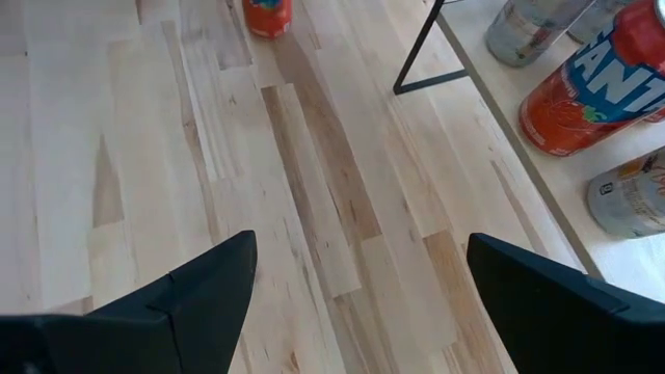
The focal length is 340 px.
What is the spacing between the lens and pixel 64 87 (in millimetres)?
411

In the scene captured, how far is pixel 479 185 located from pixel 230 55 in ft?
1.24

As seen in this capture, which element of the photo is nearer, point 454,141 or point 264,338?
point 264,338

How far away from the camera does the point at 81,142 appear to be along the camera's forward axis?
0.39 m

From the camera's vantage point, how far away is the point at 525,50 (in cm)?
29.8

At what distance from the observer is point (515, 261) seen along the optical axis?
83mm

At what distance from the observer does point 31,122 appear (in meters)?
0.39

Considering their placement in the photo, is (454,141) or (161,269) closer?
(161,269)

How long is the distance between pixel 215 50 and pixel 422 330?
442mm

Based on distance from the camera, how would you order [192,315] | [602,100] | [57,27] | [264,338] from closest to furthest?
[192,315], [602,100], [264,338], [57,27]

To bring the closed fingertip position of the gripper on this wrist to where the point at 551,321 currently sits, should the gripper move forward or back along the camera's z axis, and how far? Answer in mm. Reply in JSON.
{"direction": "back", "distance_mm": 38}

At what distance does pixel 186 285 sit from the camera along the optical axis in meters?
0.07

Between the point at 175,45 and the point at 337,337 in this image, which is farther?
the point at 175,45

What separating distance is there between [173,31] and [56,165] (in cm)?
22.7

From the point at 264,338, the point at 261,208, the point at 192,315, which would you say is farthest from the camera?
the point at 261,208

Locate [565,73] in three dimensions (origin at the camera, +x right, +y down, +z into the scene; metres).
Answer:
(0.165, -0.083, 0.242)

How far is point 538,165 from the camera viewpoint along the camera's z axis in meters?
0.28

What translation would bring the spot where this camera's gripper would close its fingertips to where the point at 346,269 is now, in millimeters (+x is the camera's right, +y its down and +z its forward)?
(-1, 74, 271)

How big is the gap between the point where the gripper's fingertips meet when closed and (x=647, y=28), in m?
0.21

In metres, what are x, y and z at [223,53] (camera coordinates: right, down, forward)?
(-0.156, -0.183, 0.459)

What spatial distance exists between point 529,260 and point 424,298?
0.32 meters

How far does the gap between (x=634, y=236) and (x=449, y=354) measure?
208 millimetres

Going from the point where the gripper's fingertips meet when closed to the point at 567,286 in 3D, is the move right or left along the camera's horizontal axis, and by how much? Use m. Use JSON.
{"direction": "right", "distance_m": 0.037}

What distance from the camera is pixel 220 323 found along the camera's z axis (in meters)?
0.08

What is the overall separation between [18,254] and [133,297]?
0.40m

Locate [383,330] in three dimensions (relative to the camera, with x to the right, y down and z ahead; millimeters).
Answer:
(50, 155, 362)

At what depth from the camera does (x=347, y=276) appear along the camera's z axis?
0.38 meters
